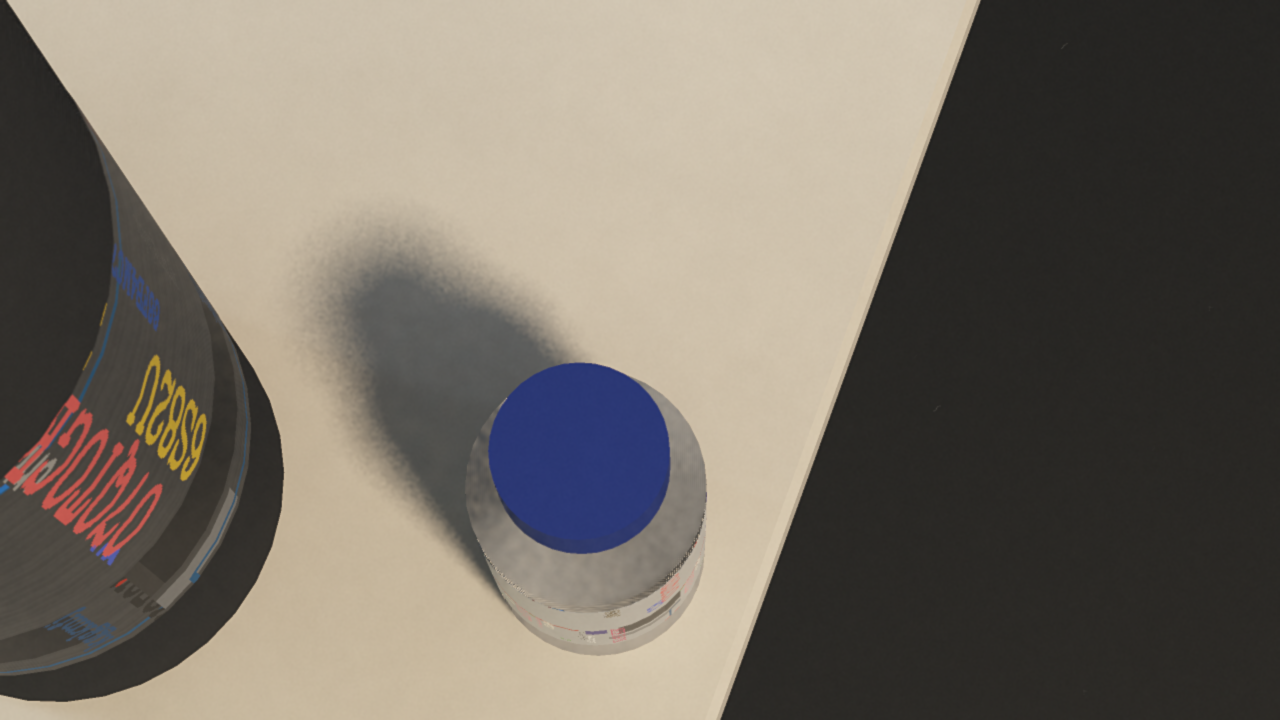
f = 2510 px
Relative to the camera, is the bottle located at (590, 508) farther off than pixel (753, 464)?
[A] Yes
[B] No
B
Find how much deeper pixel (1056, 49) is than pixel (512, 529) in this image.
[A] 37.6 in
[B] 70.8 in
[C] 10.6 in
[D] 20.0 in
A
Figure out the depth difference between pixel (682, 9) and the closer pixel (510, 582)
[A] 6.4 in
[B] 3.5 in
B
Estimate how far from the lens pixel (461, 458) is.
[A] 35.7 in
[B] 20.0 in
B
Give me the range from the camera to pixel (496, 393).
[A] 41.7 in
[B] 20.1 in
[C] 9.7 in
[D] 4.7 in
B
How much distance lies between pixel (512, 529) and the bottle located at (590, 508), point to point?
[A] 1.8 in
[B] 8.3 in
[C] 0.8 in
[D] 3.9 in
C
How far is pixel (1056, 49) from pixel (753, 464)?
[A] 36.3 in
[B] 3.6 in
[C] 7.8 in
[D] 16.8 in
A
